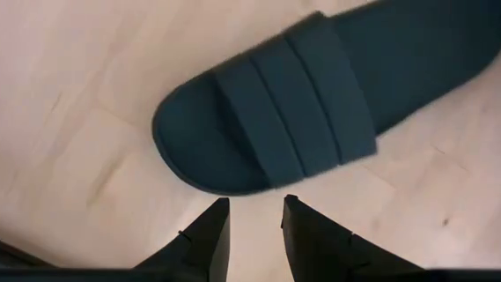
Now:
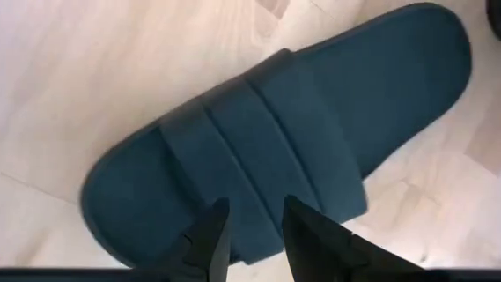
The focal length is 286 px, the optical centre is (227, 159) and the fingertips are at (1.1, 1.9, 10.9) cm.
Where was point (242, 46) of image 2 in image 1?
[285, 8]
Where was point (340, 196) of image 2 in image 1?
[354, 140]
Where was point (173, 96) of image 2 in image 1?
[226, 49]
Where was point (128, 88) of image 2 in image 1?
[192, 42]
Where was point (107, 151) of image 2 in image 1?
[173, 90]
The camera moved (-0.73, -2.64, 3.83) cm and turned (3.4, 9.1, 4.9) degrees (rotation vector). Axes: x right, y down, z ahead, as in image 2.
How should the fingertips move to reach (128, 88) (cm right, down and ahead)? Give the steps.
In image 1: (192, 42)
Lens distortion: small
With the camera's turn undone = (192, 42) rotated by (-3.4, -9.1, -4.9) degrees = (137, 63)
Parallax in y = 63 - 88 = -25 px
Pixels from centre = 63 - 159 = -96 px
Depth = (focal length * move down - pixels from centre * move ahead) / parallax = (286 * (-2.64) - (-96) * 3.83) / (-25) = (-755.04 - (-367.68)) / (-25) = -387.36 / (-25) = 15.5 cm
Right of the camera = (x - centre x) * depth / focal length = (128 - 227) * 15.5 / 286 = -5.4 cm
Down from the camera = (y - centre y) * depth / focal length = (88 - 159) * 15.5 / 286 = -3.8 cm
From the fingertips = (right, down, depth) - fingertips = (-5.4, -3.8, 15.5) - (1.1, 1.9, 10.9) = (-6.5, -5.7, 4.6) cm
Would closing now pinch that exact spot? no
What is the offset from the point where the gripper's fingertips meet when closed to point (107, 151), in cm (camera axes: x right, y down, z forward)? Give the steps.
In image 1: (173, 90)
Lens distortion: small
With the camera's turn undone = (173, 90) rotated by (-3.4, -9.1, -4.9) degrees = (120, 112)
Parallax in y = 112 - 151 = -39 px
Pixels from centre = 112 - 159 = -47 px
Depth = (focal length * move down - pixels from centre * move ahead) / parallax = (286 * (-2.64) - (-47) * 3.83) / (-39) = (-755.04 - (-180.01)) / (-39) = -575.03 / (-39) = 14.7 cm
Right of the camera = (x - centre x) * depth / focal length = (107 - 227) * 14.7 / 286 = -6.2 cm
Down from the camera = (y - centre y) * depth / focal length = (151 - 159) * 14.7 / 286 = -0.4 cm
From the fingertips = (right, down, depth) - fingertips = (-6.2, -0.4, 14.7) - (1.1, 1.9, 10.9) = (-7.3, -2.3, 3.8) cm
Would closing now pinch that exact spot? no
